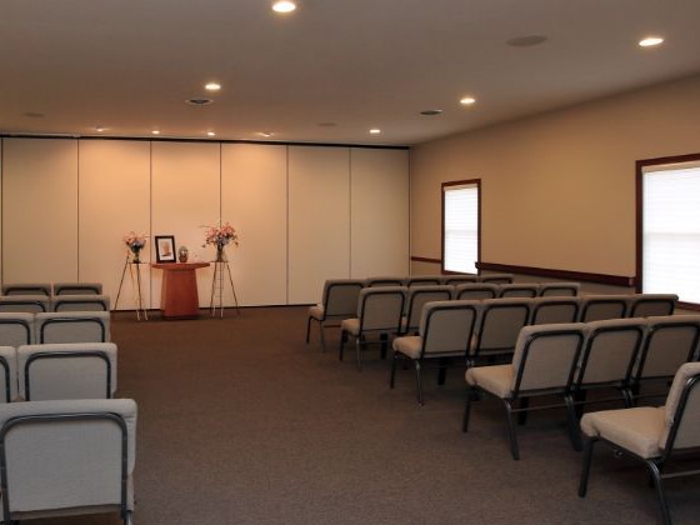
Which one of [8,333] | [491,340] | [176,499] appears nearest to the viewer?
[176,499]

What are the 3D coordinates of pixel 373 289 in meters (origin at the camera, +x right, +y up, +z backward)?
(0.23, -0.27, -6.73)

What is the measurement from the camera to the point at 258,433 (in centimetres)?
490

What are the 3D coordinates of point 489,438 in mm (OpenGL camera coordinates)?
(993, -1255, -4877)

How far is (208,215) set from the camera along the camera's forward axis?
1221 centimetres

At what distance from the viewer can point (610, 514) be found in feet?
11.8

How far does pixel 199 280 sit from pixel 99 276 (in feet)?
5.73

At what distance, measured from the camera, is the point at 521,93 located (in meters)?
8.05

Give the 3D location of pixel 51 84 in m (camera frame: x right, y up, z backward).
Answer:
(-3.29, 1.97, -7.25)

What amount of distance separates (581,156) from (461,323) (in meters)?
4.15

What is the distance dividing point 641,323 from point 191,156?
9.22 meters

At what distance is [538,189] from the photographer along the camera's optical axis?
9629 mm

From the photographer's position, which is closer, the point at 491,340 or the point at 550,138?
the point at 491,340

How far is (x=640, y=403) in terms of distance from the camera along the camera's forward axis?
18.7 feet

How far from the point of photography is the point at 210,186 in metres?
12.2

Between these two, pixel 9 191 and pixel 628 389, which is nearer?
pixel 628 389

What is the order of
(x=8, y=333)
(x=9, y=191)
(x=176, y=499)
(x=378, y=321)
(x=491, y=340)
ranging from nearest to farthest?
(x=176, y=499) < (x=8, y=333) < (x=491, y=340) < (x=378, y=321) < (x=9, y=191)

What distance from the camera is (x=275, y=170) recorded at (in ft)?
41.3

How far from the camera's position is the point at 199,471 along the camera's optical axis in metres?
4.09

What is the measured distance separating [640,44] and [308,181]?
7.70 m

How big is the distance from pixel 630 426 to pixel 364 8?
3.27 metres

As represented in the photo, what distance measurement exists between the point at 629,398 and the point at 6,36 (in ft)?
18.2

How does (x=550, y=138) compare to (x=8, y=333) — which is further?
(x=550, y=138)
